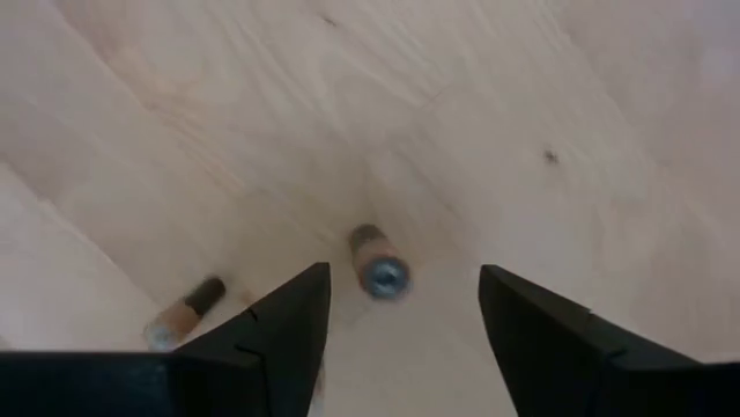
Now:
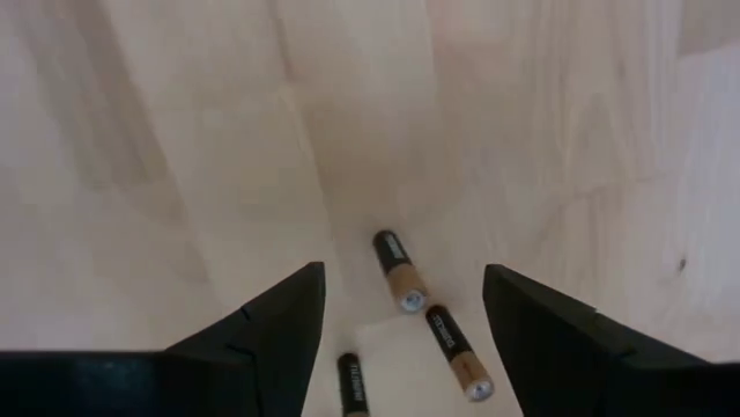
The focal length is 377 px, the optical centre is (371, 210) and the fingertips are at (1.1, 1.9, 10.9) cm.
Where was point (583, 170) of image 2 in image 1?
[364, 126]
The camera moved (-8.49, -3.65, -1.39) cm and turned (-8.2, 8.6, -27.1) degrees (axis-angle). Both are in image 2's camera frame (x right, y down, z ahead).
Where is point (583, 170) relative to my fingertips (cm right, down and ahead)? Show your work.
Same point in image 1: (364, 126)
Lens distortion: small
Corrected for the turn = (364, 126) rotated by (8.2, -8.6, 27.1) degrees = (362, 61)
Shift in x = 362 - 583 = -221 px
Pixels from centre = 362 - 371 = -9 px
Depth = (focal length * move right - pixels from centre * move ahead) / shift = (377 * (-8.49) - (-9) * (-1.39)) / (-221) = (-3200.73 - 12.51) / (-221) = -3213.24 / (-221) = 14.5 cm
Right of the camera = (x - centre x) * depth / focal length = (583 - 371) * 14.5 / 377 = 8.2 cm
Down from the camera = (y - centre y) * depth / focal length = (170 - 210) * 14.5 / 377 = -1.5 cm
Offset = (right, down, depth) - fingertips = (8.2, -1.5, 14.5) - (1.1, 1.9, 10.9) = (7.1, -3.4, 3.6) cm
Would closing now pinch that exact spot? no
